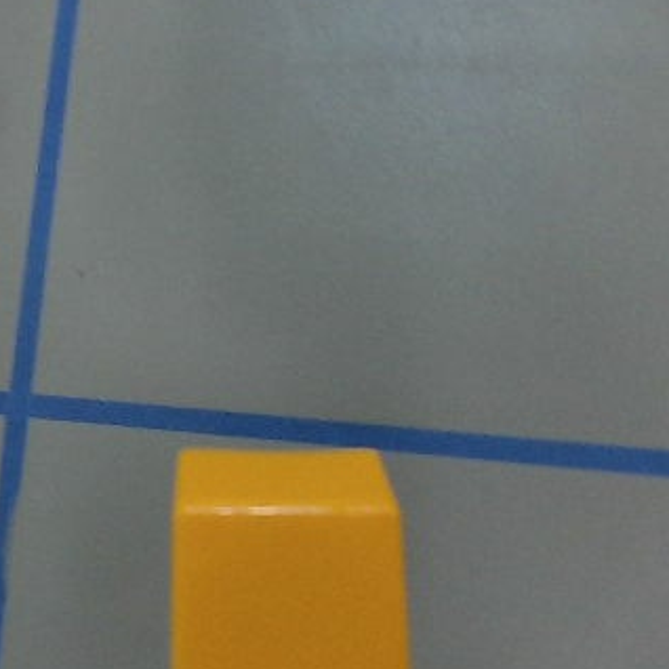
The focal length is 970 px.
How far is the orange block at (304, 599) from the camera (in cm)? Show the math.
Real size ≈ 3.4 cm
Edges: (173, 599), (404, 599)
Size in pixels = 404 − 173 = 231 px
Depth = focal length × real size ÷ size in pixels = 970 × 3.4 ÷ 231 = 14.3 cm
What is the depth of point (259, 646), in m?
0.142
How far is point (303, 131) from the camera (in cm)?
41.1
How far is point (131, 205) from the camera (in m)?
0.417
